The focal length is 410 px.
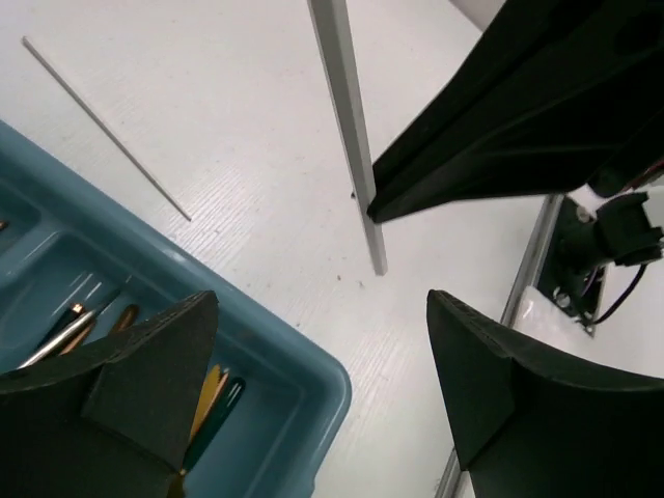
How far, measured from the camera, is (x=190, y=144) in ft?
1.38

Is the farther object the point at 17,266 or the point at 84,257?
the point at 84,257

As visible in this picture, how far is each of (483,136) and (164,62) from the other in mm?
435

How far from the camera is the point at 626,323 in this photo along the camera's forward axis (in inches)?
24.25

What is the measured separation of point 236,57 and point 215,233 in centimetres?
22.7

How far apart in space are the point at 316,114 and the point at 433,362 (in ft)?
1.07

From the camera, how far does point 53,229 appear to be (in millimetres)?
295

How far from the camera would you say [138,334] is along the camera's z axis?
0.10m

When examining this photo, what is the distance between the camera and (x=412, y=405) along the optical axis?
431 mm

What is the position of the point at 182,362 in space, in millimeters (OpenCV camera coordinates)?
(-43, 31, 115)

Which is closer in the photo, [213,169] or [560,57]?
[560,57]

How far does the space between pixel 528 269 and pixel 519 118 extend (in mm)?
516

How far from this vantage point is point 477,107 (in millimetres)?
110

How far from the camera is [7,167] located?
27.3cm

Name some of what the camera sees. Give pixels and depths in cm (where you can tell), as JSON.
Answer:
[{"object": "tray", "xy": [301, 363], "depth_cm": 30.6}, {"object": "held chopstick", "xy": [348, 125]}]

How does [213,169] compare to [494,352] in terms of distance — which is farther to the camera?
[213,169]

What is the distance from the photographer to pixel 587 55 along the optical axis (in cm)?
9.5

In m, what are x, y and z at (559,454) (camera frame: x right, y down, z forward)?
(0.035, 0.031, 0.063)
